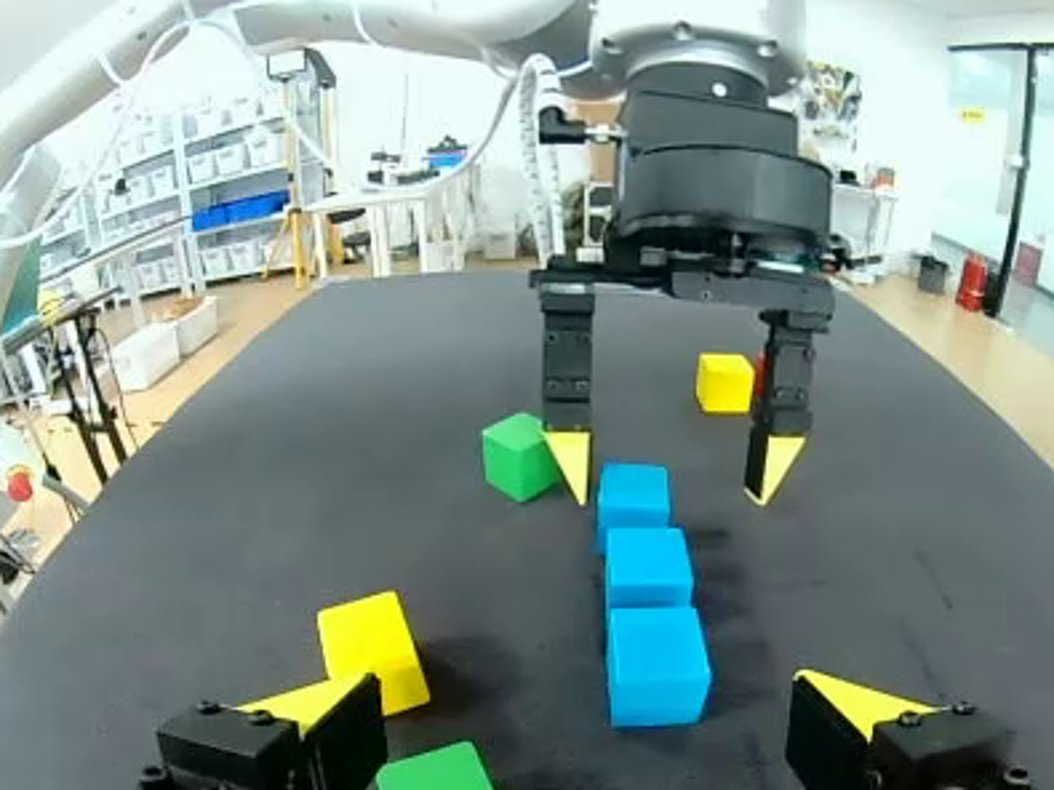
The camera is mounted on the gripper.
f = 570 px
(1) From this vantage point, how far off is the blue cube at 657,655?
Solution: 17.1 cm
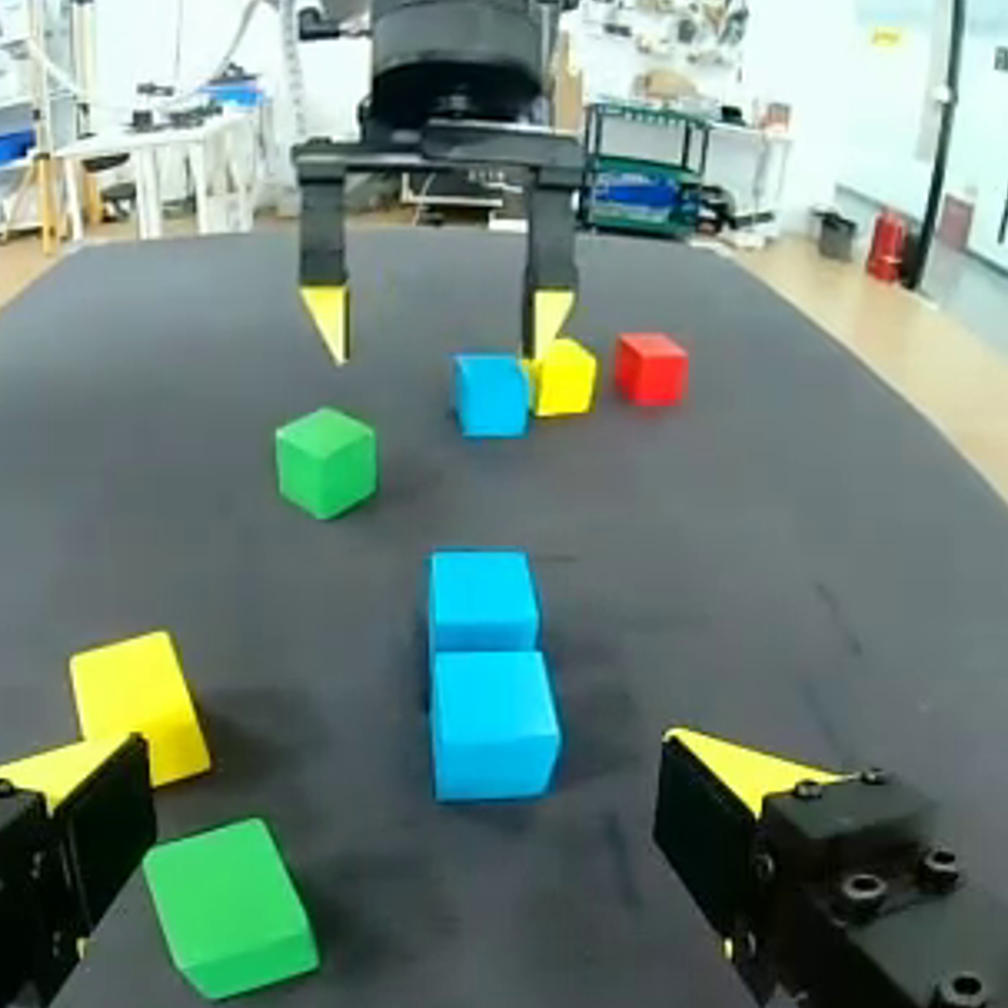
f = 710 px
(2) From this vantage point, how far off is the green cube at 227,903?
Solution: 12.3 cm
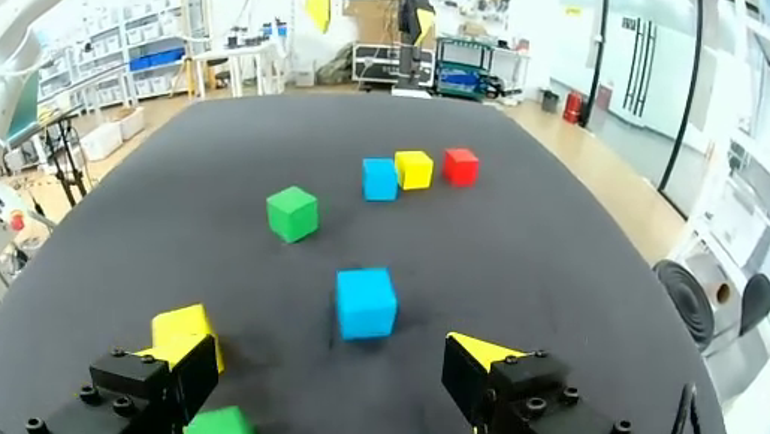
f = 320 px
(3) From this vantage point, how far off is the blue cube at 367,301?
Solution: 17.1 cm
